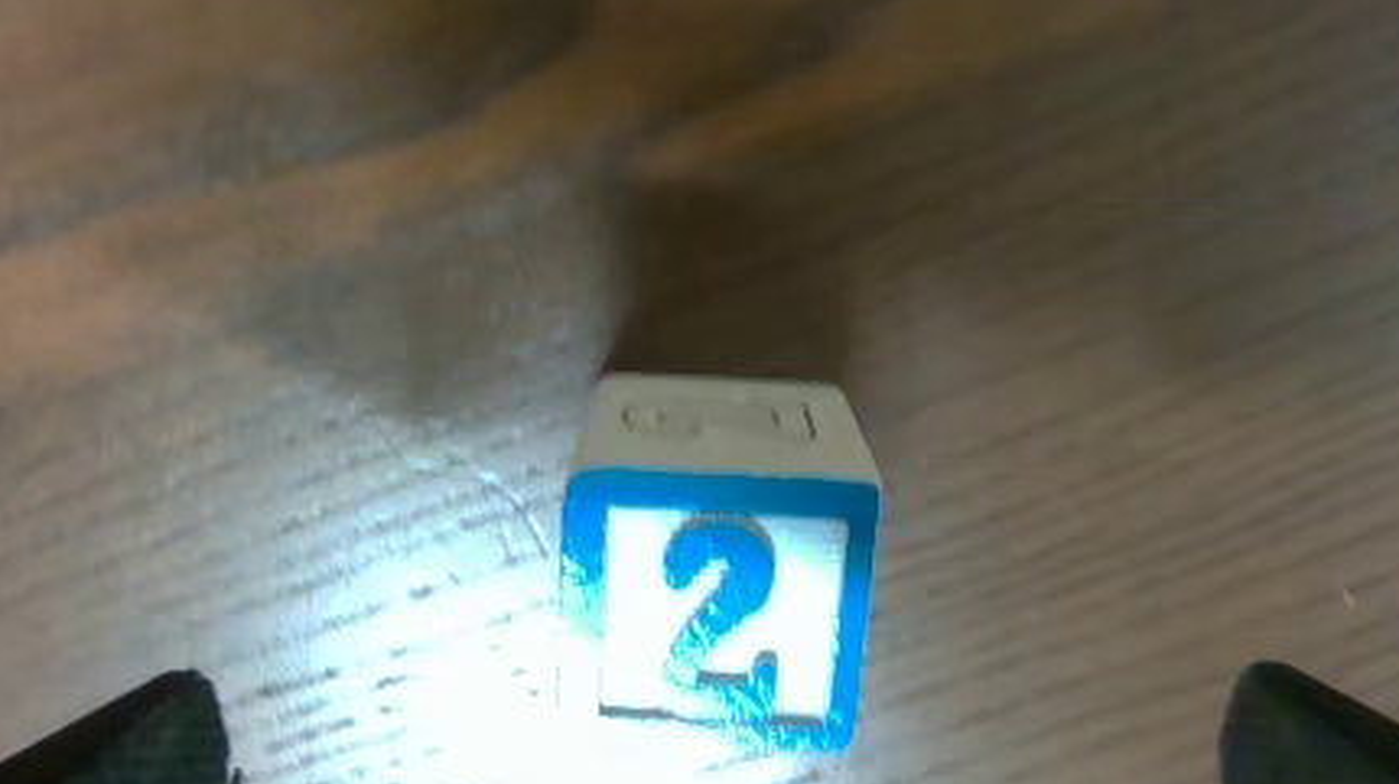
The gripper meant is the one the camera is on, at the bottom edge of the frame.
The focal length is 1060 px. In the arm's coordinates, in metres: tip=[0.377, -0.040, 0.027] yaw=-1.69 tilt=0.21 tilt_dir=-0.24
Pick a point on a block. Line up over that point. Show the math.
Block: pixel (723, 486)
Going straight down, the gripper lands at: (705, 694)
Error right in the picture ≈ 0.002 m
Error up in the picture ≈ 0.021 m
Picture right, in the arm's axes = (cos(yaw), sin(yaw)) = (cos(-1.69), sin(-1.69)) = (-0.119, -0.993)
Picture up, in the arm's axes = (-sin(yaw), cos(yaw)) = (0.993, -0.119)
Move = error right · picture right + error up · picture up = 0.002 · (-0.119, -0.993) + 0.021 · (0.993, -0.119) = (0.021, -0.004) m
Goal = tip + move = (0.377, -0.040) + (0.021, -0.004) = (0.398, -0.044) m
Distance to move = √(0.021² + (-0.004)²) = 0.021 m
Lined up to begin with (within 0.02 m)? 0.021 ≥ 0.02, so no
